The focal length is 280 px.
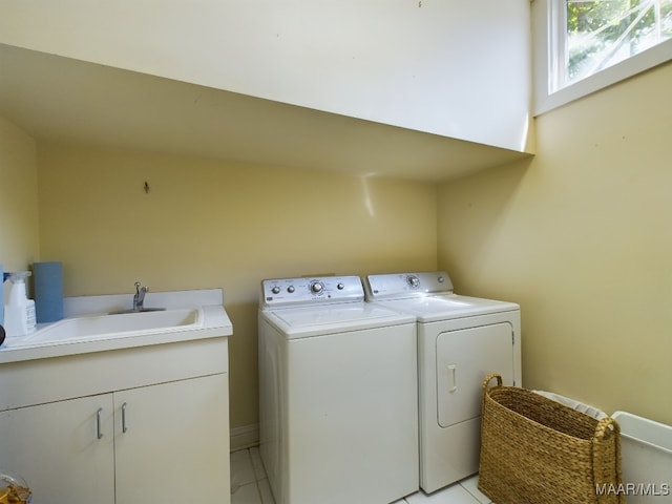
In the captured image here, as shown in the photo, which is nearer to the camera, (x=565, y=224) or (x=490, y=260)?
(x=565, y=224)

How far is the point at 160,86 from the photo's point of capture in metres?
0.99

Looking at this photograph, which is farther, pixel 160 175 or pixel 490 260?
pixel 490 260

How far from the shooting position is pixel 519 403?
156 cm

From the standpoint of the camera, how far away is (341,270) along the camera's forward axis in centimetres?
214

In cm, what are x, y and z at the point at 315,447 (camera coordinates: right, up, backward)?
(-9, -87, -124)

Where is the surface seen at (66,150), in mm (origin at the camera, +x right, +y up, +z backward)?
(-1443, 543, -1495)

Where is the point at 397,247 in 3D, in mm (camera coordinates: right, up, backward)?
(519, 40, -2359)

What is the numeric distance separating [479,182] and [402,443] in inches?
71.9

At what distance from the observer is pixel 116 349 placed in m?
1.03

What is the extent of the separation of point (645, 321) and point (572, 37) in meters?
1.59

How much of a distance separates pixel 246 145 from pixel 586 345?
2169 mm

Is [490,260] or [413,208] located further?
[413,208]

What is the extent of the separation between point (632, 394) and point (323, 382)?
1476mm

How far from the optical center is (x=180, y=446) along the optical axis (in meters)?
1.13

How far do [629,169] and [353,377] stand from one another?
1.64 meters

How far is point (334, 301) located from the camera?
5.82 feet

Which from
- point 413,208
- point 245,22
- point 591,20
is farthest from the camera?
point 413,208

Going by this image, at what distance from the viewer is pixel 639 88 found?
1.29 metres

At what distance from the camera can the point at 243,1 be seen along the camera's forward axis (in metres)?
1.00

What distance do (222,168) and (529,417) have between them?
2.34 meters

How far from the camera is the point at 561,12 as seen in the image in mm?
1623

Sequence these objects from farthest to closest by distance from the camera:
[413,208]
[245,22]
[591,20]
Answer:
[413,208]
[591,20]
[245,22]
